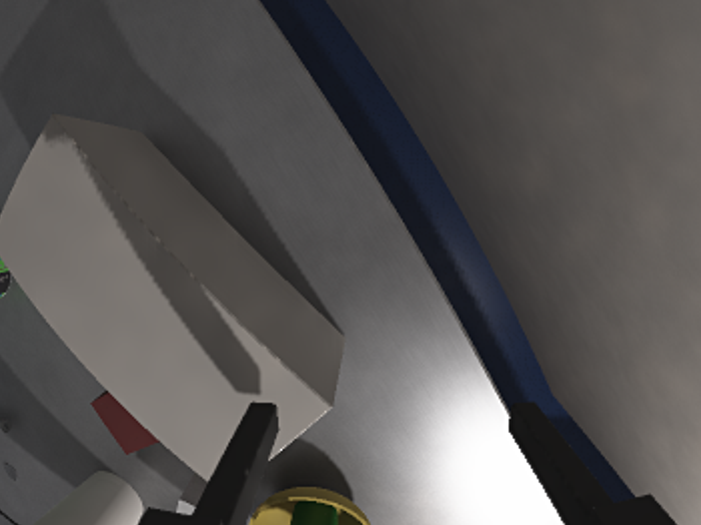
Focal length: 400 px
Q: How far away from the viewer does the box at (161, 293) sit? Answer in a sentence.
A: From the lens, the box at (161, 293) is about 0.153 m away.
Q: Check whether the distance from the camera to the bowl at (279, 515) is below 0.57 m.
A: Yes.
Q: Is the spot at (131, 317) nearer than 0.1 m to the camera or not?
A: No.
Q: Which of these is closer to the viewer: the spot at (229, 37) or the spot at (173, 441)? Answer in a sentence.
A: Looking at the spot at (229, 37) and the spot at (173, 441), the camera sits closer to the spot at (173, 441).
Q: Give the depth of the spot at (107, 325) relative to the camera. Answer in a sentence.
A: In camera coordinates, the spot at (107, 325) has a depth of 0.157 m.
